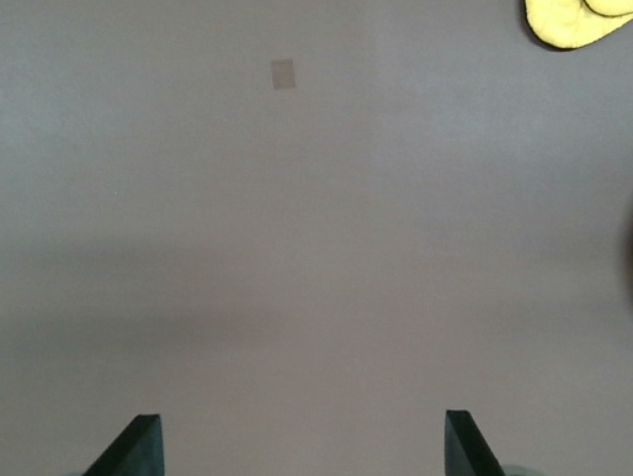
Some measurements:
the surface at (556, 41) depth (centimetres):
49.4
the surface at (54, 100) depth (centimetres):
50.5
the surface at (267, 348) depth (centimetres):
55.3
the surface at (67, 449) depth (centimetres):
56.6
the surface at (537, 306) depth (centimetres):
55.5
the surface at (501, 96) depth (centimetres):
51.6
